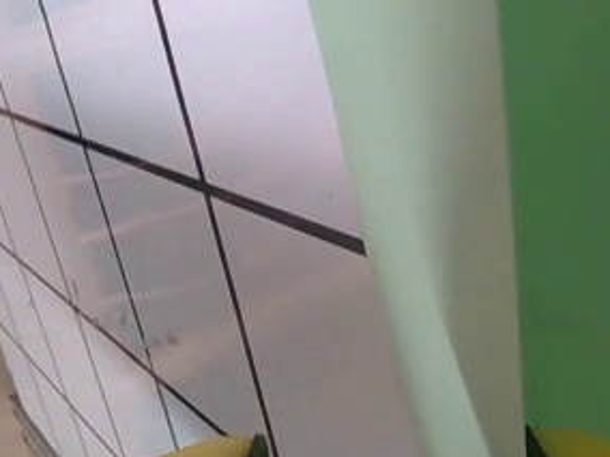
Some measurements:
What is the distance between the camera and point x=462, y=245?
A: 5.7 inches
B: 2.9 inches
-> A
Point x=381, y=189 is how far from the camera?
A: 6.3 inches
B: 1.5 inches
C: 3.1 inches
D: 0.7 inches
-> A
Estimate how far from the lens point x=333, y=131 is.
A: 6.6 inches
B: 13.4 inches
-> A
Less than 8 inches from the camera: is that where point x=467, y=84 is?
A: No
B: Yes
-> B
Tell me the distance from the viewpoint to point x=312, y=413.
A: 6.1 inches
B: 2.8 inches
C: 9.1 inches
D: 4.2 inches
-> C
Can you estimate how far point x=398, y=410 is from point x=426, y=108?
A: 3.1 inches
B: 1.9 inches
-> A
